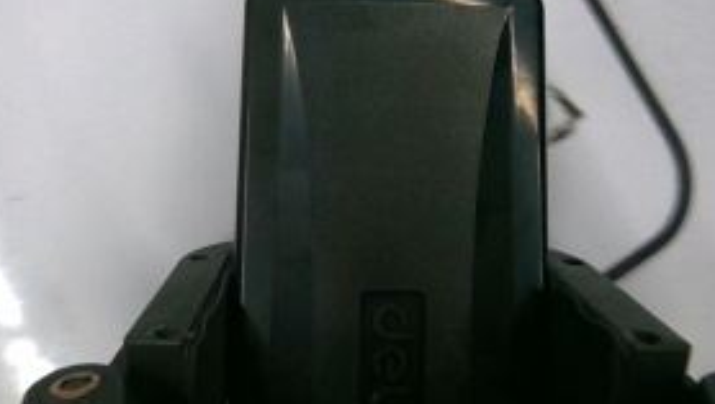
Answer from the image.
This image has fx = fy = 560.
the eraser @ (392, 165) camera range = 79 mm
range pixel (646, 364) to the eraser @ (392, 165) = 39 mm
camera range to pixel (646, 364) = 64 mm
